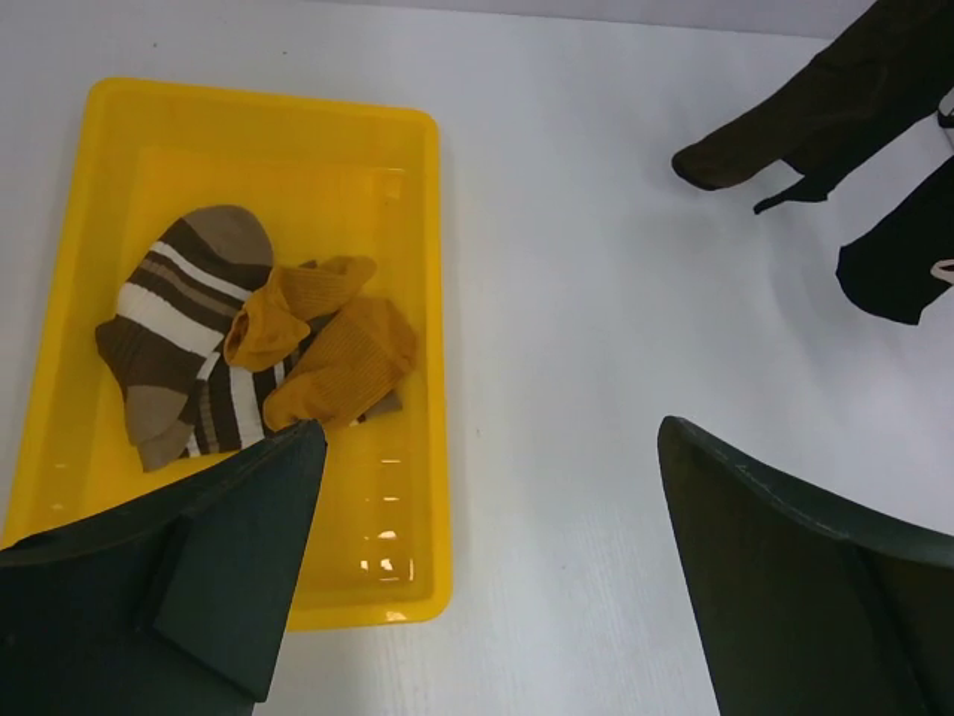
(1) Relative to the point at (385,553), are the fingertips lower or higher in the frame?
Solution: The fingertips are higher in the frame.
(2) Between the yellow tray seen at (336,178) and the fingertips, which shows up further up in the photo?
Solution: In the photo, the yellow tray seen at (336,178) appears further up.
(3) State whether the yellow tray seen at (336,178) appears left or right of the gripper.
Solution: Left, no doubt.
